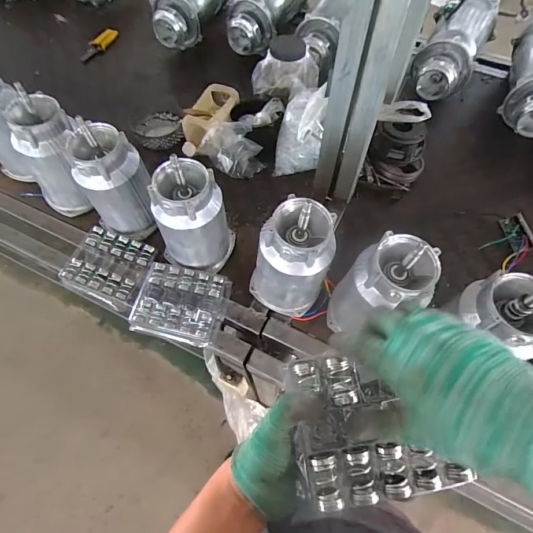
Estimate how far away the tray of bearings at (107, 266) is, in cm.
68.6
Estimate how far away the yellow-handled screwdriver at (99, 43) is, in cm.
104.1
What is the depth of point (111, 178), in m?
0.599
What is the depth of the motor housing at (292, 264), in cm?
57.9
